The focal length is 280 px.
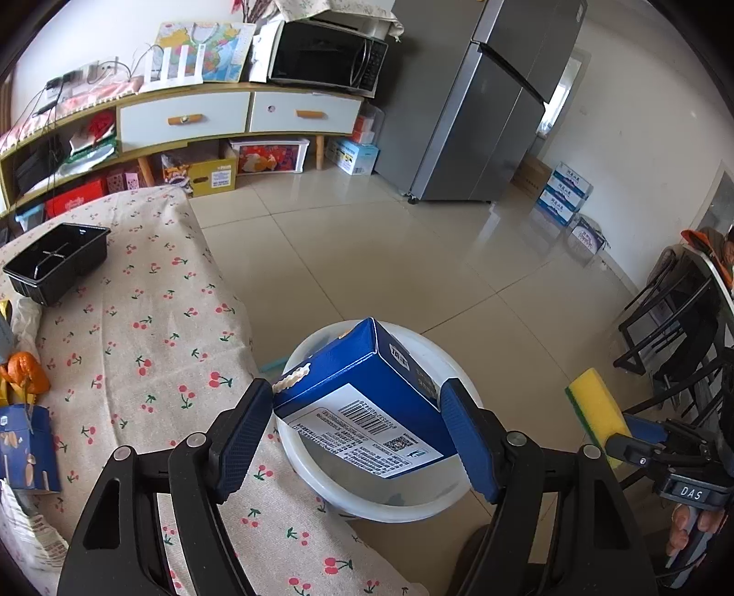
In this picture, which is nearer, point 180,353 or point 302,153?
point 180,353

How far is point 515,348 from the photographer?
746 mm

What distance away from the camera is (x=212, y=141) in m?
0.85

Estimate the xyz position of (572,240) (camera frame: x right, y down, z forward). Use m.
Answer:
(1.822, -0.585, 1.833)

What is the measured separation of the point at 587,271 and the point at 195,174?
2.30 metres

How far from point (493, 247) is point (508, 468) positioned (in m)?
1.26

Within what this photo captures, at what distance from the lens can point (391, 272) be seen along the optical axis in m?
0.81

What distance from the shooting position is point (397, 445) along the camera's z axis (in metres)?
0.12

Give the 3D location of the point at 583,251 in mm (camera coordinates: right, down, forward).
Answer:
(1929, -503, 1803)

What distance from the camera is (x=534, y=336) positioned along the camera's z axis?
815 mm

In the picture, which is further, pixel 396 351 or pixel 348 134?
pixel 348 134

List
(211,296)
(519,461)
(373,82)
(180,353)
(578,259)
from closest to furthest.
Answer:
(519,461), (180,353), (211,296), (373,82), (578,259)

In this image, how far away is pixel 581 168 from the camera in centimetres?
172.8

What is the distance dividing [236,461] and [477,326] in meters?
0.79

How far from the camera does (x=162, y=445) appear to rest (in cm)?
13.3

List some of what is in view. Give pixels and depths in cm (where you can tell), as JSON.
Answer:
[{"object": "white bin", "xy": [426, 499]}, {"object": "blue box", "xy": [367, 403], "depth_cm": 10.1}, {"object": "counter", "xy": [151, 348], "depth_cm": 17.3}]

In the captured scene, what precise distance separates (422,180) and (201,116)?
35.13 inches

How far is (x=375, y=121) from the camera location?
1.07 metres
